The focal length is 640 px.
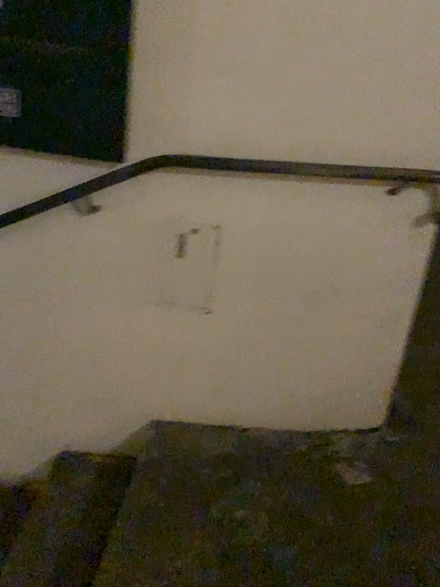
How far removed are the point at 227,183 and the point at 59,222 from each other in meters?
0.49

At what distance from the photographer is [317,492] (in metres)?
1.83

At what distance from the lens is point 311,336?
1912 mm

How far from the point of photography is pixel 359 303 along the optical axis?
185cm

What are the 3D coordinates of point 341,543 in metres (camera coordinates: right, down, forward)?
(0.31, 0.64, 1.68)

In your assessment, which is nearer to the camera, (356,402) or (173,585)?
(173,585)

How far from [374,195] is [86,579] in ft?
4.15

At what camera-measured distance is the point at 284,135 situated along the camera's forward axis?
164 centimetres

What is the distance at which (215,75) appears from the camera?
1.58 meters

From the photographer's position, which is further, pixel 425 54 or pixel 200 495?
pixel 200 495

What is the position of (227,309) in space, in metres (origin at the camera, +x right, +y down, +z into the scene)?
(0.02, 0.05, 1.89)

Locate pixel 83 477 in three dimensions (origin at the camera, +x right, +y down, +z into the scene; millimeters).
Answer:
(-427, 573, 2037)

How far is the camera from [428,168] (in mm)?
1657

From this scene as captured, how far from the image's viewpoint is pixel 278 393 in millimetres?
2007

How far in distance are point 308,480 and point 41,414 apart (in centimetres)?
90

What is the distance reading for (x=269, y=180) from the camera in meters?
1.70

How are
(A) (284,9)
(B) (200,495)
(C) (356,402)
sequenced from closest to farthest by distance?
(A) (284,9) → (B) (200,495) → (C) (356,402)

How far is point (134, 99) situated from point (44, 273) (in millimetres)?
605

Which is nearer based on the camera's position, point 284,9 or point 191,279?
point 284,9

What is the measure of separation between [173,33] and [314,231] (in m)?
0.64

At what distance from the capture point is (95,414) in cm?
211

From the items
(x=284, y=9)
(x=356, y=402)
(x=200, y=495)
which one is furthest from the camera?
(x=356, y=402)

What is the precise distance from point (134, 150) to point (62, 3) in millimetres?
391
